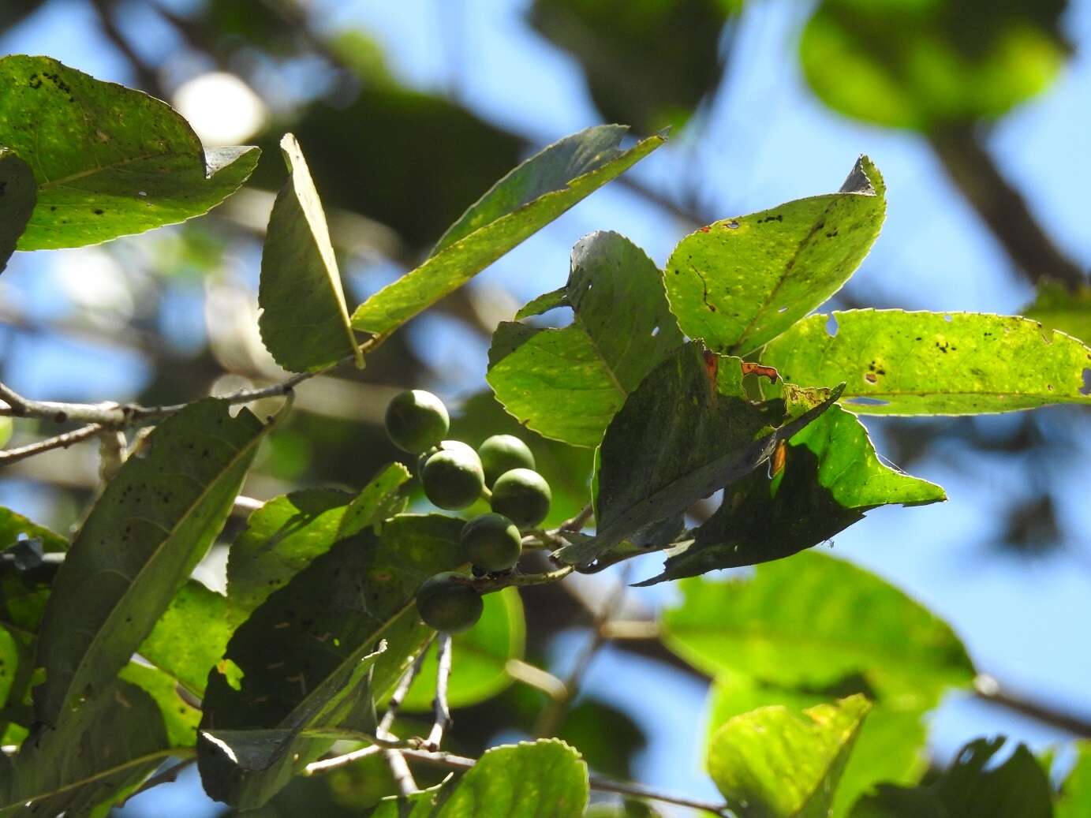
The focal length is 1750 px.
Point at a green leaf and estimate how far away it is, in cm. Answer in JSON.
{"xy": [141, 549], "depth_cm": 25.4}
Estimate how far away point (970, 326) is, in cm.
24.2
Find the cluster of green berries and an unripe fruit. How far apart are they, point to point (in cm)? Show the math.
Cluster of green berries: pixel (461, 490), depth ≈ 26.2 cm
Unripe fruit: pixel (449, 603), depth ≈ 23.8 cm
Difference across the image ≈ 1.4 cm
Depth difference = 26.2 − 23.8 = 2.4 cm
Distance = √(difference across the image² + depth difference²) = √(1.4² + 2.4²) = 2.8 cm
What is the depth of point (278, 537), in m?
0.260
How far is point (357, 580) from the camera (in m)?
0.254
